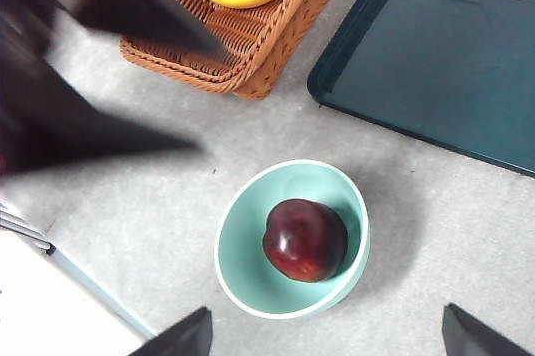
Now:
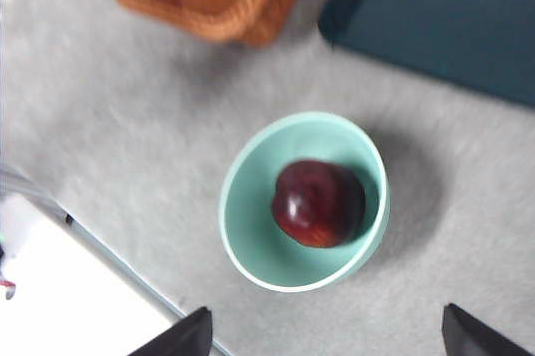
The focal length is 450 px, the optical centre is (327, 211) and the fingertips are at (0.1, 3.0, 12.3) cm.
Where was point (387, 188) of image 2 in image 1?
[368, 226]
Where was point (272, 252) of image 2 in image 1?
[261, 284]
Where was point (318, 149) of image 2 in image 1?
[307, 190]
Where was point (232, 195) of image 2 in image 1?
[225, 231]
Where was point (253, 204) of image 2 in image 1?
[245, 240]
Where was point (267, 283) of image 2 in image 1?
[256, 310]
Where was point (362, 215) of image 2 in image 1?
[345, 252]
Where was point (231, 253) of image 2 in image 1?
[223, 283]
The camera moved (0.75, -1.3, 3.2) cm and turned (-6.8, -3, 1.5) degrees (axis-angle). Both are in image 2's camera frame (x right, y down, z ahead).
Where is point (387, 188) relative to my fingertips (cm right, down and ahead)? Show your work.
In image 1: (368, 226)
Lens distortion: small
Without the rotation = (368, 226) rotated by (6.8, 3, -1.5) degrees = (392, 171)
Disparity in y = 171 - 188 = -17 px
Pixels from centre = 171 - 211 = -40 px
Depth = (focal length × move down - pixels from centre × move ahead) / disparity = (450 × (-1.3) - (-40) × 3.2) / (-17) = (-585 - (-128)) / (-17) = -457 / (-17) = 26.9 cm
Right of the camera = (x - centre x) × depth / focal length = (387 - 327) × 26.9 / 450 = 3.6 cm
Down from the camera = (y - centre y) × depth / focal length = (188 - 211) × 26.9 / 450 = -1.4 cm
Offset = (right, down, depth) - fingertips = (3.6, -1.4, 26.9) - (0.1, 3.0, 12.3) = (3.5, -4.4, 14.6) cm
Between the fingers? no
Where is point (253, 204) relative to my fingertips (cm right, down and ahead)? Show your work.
In image 1: (245, 240)
Lens distortion: small
Without the rotation = (245, 240) rotated by (6.8, 3, -1.5) degrees = (269, 188)
Disparity in x = 269 - 253 = 16 px
Pixels from centre = 269 - 327 = -58 px
Depth = (focal length × move right - pixels from centre × move ahead) / disparity = (450 × 0.75 - (-58) × 3.2) / 16 = (337.5 - (-185.6)) / 16 = 523.1 / 16 = 32.7 cm
Right of the camera = (x - centre x) × depth / focal length = (253 - 327) × 32.7 / 450 = -5.4 cm
Down from the camera = (y - centre y) × depth / focal length = (204 - 211) × 32.7 / 450 = -0.5 cm
Offset = (right, down, depth) - fingertips = (-5.4, -0.5, 32.7) - (0.1, 3.0, 12.3) = (-5.5, -3.5, 20.4) cm
Between the fingers? no
